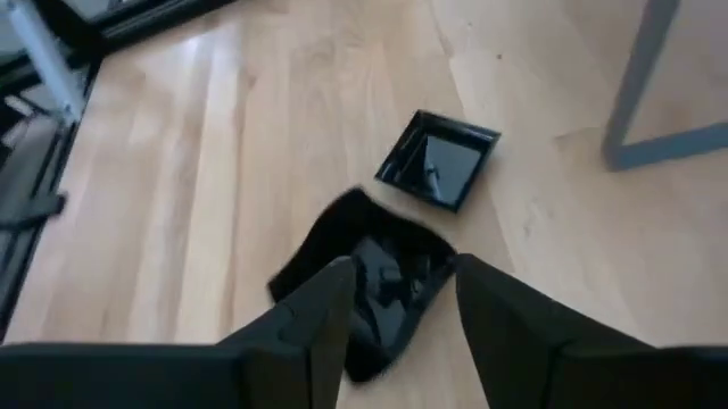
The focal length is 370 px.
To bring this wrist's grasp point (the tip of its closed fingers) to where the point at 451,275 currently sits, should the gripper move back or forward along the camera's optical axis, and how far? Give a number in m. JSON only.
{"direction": "forward", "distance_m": 0.103}

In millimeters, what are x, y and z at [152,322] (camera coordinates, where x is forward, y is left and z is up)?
(274, 161, -88)

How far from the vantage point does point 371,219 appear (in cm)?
24.2

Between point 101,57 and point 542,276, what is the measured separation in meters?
0.592

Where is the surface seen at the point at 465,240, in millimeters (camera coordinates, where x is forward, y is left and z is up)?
(223, -61, -21)

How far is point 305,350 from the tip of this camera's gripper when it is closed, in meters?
0.056

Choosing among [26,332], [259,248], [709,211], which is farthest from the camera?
[26,332]

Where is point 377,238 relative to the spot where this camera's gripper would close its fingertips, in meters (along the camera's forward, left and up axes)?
(0.127, 0.003, -0.002)

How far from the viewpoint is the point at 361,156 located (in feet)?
0.918

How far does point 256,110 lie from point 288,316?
31.4cm

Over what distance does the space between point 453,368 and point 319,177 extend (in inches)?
6.43

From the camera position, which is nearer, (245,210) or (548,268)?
(548,268)

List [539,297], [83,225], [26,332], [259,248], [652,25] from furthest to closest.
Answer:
1. [83,225]
2. [26,332]
3. [259,248]
4. [652,25]
5. [539,297]

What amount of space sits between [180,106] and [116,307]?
0.711 feet

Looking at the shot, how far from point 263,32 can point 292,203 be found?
9.36 inches

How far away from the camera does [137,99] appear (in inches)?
17.07

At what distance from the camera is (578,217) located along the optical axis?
207 mm

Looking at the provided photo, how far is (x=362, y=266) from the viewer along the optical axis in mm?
232

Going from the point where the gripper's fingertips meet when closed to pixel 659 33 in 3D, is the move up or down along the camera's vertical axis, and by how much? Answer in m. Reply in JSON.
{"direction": "up", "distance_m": 0.084}

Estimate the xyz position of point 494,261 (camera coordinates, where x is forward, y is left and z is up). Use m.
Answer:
(0.212, -0.075, -0.032)

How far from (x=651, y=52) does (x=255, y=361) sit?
0.183m

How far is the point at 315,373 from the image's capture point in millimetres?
63

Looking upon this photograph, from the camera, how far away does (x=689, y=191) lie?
0.193 meters

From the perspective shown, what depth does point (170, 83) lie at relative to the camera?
16.74 inches

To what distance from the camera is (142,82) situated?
448mm

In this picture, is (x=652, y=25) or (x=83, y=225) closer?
(x=652, y=25)

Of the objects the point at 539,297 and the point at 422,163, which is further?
the point at 422,163
